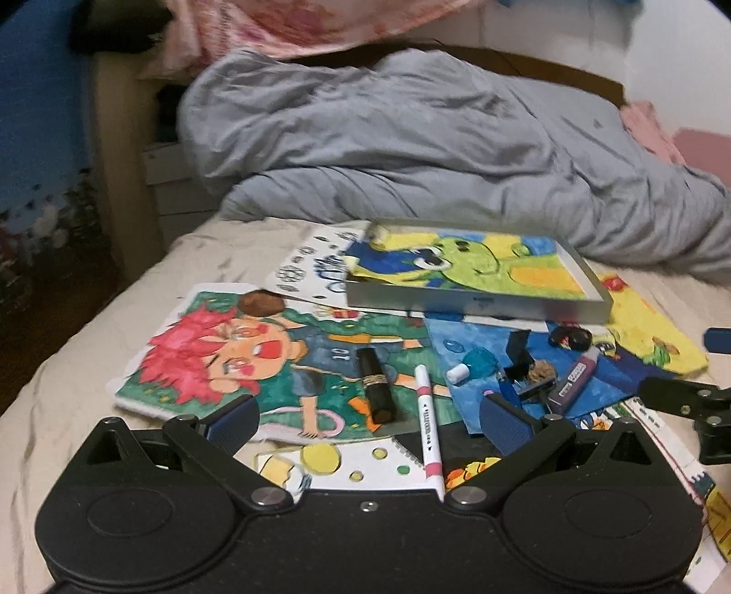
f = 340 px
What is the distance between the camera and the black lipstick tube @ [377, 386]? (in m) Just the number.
0.283
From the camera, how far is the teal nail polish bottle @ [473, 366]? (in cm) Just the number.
31.8
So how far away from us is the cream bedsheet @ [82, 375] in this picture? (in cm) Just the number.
28.9
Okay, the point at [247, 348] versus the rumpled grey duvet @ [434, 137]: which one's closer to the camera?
point at [247, 348]
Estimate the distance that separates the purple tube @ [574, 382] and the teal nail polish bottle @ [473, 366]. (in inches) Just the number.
4.0
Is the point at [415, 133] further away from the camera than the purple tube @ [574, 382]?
yes
